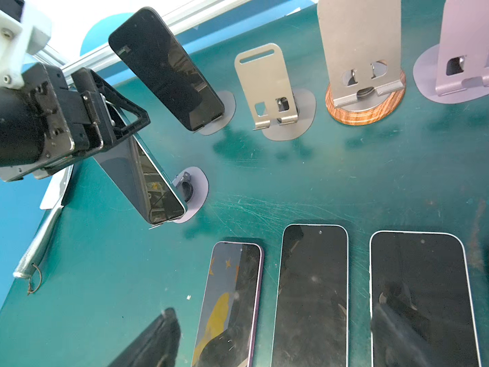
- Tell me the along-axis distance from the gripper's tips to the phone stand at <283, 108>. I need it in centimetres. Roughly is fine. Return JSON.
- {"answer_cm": 24}
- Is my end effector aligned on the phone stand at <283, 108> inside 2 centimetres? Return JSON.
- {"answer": false}
